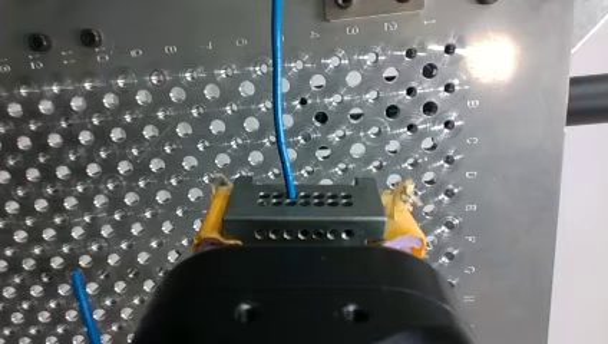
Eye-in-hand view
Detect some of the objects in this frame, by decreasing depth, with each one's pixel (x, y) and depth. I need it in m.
- black screw: [38, 42], 0.245 m
- black screw: [89, 37], 0.241 m

